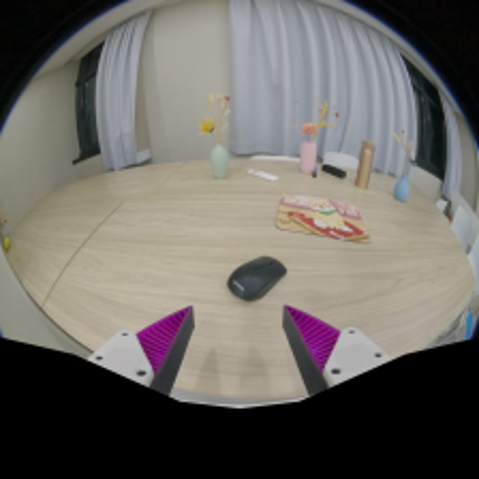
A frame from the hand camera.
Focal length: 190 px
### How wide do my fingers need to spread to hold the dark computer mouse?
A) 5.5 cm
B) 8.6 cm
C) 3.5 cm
A

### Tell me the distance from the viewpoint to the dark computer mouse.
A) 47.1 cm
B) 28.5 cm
B

